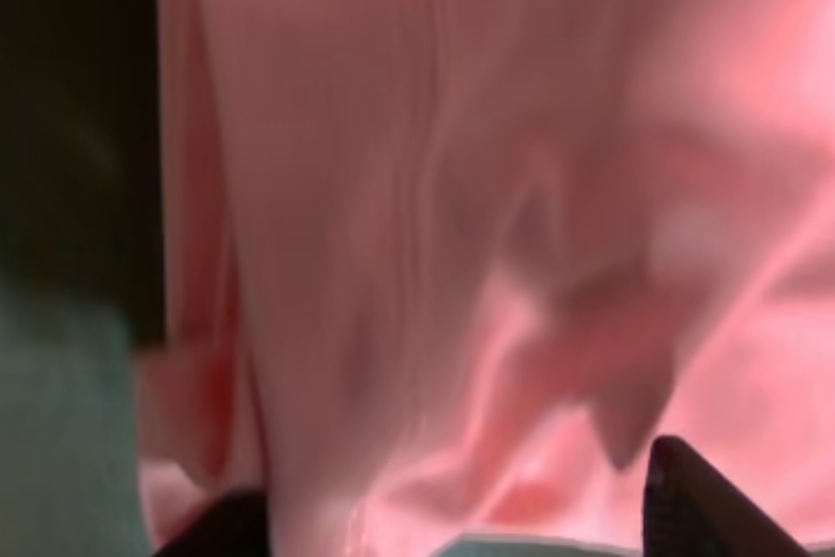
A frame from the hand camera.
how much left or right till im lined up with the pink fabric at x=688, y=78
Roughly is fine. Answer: right: 1 in
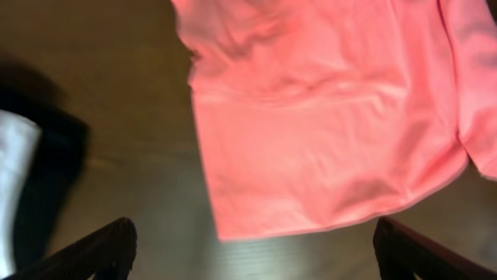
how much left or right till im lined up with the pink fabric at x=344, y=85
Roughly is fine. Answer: right: 5 in
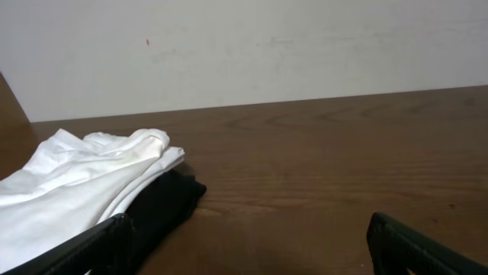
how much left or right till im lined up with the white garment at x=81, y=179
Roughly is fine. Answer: left: 7 in
